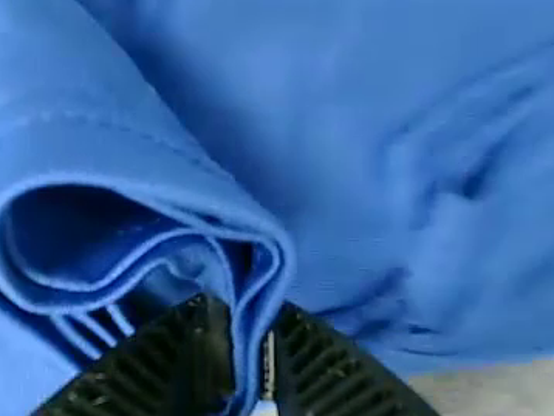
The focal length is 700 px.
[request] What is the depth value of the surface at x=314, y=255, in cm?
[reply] Depth: 18.5 cm.
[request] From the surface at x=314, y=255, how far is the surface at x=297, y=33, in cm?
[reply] Best guess: 5.7 cm.
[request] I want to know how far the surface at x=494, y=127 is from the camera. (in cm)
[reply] 17.8 cm from the camera.
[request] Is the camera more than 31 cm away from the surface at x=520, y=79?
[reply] Nope.
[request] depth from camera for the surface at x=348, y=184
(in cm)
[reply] Looks like 18.3 cm.
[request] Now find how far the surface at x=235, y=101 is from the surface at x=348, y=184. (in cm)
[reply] Around 3.6 cm, point to point.
